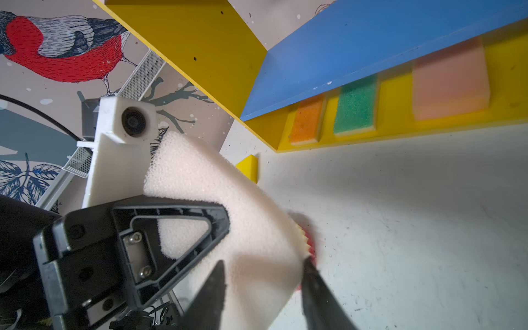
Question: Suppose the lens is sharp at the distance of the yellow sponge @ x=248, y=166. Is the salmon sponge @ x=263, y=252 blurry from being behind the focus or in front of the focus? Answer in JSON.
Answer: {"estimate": "in front of the focus"}

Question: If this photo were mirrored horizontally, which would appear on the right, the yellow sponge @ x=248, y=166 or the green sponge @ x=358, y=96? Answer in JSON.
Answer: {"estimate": "the yellow sponge"}

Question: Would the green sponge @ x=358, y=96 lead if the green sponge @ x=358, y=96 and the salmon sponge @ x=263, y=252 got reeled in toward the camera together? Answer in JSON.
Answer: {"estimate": "no"}

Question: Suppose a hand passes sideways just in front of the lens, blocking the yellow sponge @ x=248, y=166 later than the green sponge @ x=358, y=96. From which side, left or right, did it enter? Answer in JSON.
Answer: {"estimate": "right"}

